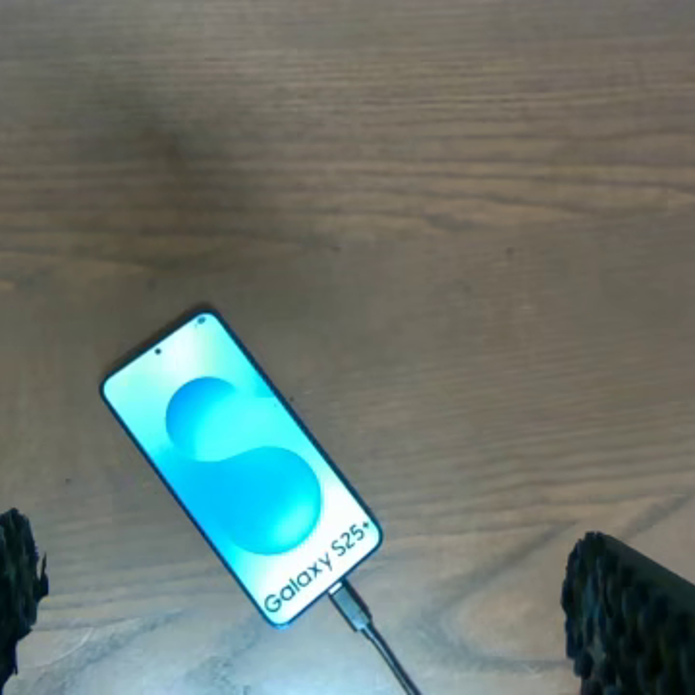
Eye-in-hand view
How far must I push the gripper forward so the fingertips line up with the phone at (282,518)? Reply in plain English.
The approach depth from the fingertips to the phone at (282,518) is about 7.0 inches.

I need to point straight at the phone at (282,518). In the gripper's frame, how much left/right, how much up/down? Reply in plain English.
In the gripper's frame, pointing the fingers straight at the phone at (282,518) calls for a shift of 0.4 inches left and 5.8 inches down.

